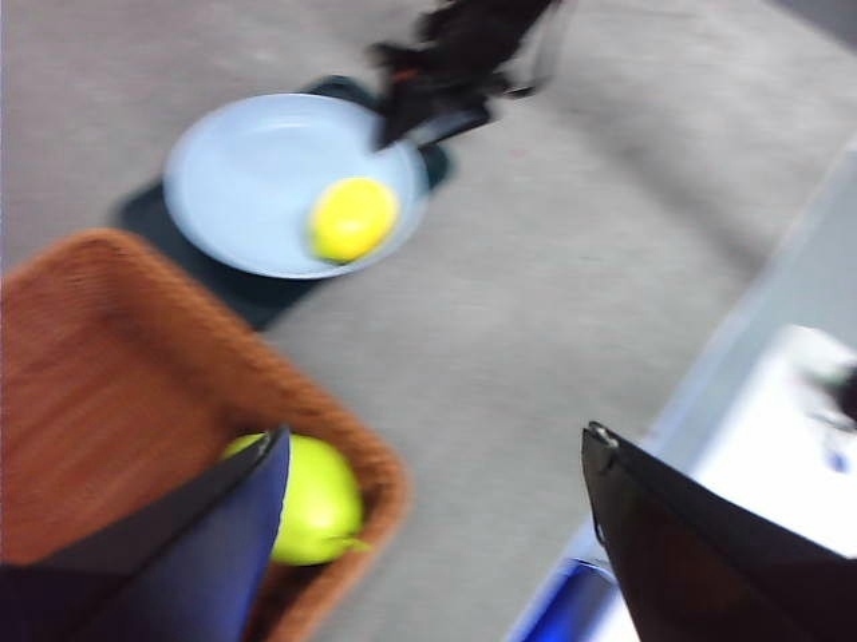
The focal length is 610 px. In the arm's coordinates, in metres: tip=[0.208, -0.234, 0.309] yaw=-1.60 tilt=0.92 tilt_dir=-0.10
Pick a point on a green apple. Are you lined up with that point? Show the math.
Green apple: at (323, 507)
Spot straight below the gripper: (393, 617)
Gap right in the image ≈ -0.043 m
Gap up in the image ≈ 0.045 m
Image right, in the arm's axes = (cos(yaw), sin(yaw)) = (cos(-1.60), sin(-1.60)) = (-0.029, -1.000)
Image up, in the arm's axes = (-sin(yaw), cos(yaw)) = (1.000, -0.029)
Move = gap right × image right + gap up × image up = -0.043 × (-0.029, -1.000) + 0.045 × (1.000, -0.029) = (0.046, 0.042) m
Goal = tip + move = (0.208, -0.234) + (0.046, 0.042) = (0.254, -0.192) m
Length of the move = √(0.046² + 0.042²) = 0.062 m
Lined up (within 0.02 m)? 0.062 ≥ 0.02, so no
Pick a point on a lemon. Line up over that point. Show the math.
Lemon: at (355, 213)
Spot straight below the gripper: (393, 617)
Gap right in the image ≈ -0.042 m
Gap up in the image ≈ 0.272 m
Image right, in the arm's axes = (cos(yaw), sin(yaw)) = (cos(-1.60), sin(-1.60)) = (-0.029, -1.000)
Image up, in the arm's axes = (-sin(yaw), cos(yaw)) = (1.000, -0.029)
Move = gap right × image right + gap up × image up = -0.042 × (-0.029, -1.000) + 0.272 × (1.000, -0.029) = (0.273, 0.034) m
Goal = tip + move = (0.208, -0.234) + (0.273, 0.034) = (0.481, -0.200) m
Length of the move = √(0.273² + 0.034²) = 0.275 m
Lined up to begin with (within 0.02 m)? 0.275 ≥ 0.02, so no
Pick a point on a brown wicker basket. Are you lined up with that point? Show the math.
Brown wicker basket: at (129, 367)
Spot straight below the gripper: (393, 617)
Gap right in the image ≈ -0.196 m
Gap up in the image ≈ 0.158 m
Image right, in the arm's axes = (cos(yaw), sin(yaw)) = (cos(-1.60), sin(-1.60)) = (-0.029, -1.000)
Image up, in the arm's axes = (-sin(yaw), cos(yaw)) = (1.000, -0.029)
Move = gap right × image right + gap up × image up = -0.196 × (-0.029, -1.000) + 0.158 × (1.000, -0.029) = (0.164, 0.191) m
Goal = tip + move = (0.208, -0.234) + (0.164, 0.191) = (0.372, -0.043) m
Length of the move = √(0.164² + 0.191²) = 0.252 m
Lined up (within 0.02 m)? 0.252 ≥ 0.02, so no
